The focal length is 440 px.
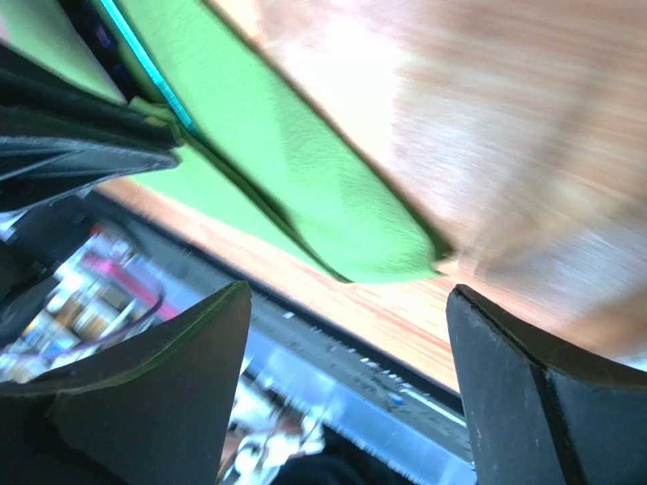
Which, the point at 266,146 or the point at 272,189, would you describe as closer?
the point at 266,146

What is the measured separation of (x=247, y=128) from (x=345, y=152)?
45mm

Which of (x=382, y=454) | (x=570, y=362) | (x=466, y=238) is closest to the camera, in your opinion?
(x=570, y=362)

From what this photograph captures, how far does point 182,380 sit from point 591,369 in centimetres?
8.0

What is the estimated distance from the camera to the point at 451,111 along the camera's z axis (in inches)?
4.02

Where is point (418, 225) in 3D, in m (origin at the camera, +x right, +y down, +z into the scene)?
(0.032, -0.006, 0.145)

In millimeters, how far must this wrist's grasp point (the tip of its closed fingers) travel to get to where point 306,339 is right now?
235

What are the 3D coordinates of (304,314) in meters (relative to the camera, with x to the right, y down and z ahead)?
(-0.014, 0.055, 0.336)

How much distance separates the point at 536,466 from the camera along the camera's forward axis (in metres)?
0.077

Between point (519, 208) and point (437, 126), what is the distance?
0.032 meters

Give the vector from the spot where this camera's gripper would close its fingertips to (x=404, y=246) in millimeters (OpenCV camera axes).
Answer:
(22, -15, 10)

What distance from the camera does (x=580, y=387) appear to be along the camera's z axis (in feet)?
0.201

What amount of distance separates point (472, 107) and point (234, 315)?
0.089m

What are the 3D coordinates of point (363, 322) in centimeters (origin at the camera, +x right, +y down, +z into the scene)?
(2.5, 4.9, 26.2)

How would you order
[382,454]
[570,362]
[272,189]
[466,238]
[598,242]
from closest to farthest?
[570,362] → [598,242] → [466,238] → [272,189] → [382,454]

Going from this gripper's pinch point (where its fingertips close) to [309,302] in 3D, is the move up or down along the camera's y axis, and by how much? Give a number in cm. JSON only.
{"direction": "down", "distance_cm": 2.4}

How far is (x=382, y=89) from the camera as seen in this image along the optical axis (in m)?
0.110

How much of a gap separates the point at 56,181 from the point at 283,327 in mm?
234

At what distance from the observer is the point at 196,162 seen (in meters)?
0.204

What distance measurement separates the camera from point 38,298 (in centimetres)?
47.5

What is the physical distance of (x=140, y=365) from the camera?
0.270 ft

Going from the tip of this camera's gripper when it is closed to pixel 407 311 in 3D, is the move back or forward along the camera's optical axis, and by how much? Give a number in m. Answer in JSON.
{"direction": "forward", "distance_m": 0.062}

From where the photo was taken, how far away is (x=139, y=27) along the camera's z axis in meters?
0.153

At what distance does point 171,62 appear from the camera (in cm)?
15.8

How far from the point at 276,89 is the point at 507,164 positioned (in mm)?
72

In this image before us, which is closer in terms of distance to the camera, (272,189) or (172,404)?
(172,404)

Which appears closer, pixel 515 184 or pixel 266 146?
pixel 515 184
